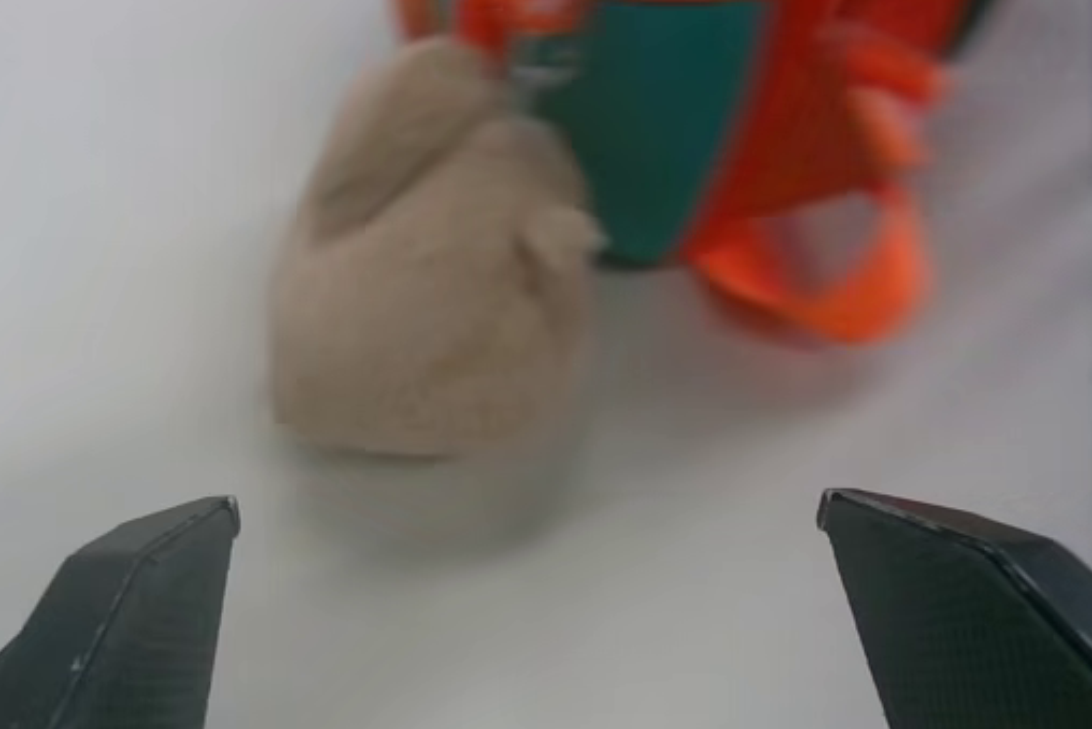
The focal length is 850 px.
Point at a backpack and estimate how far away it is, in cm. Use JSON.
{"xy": [774, 125], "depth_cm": 19.4}
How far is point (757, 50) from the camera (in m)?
0.176
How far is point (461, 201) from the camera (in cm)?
17.9
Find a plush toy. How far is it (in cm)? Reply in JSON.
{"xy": [430, 297], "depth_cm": 17.9}
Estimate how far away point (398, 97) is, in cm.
17.8
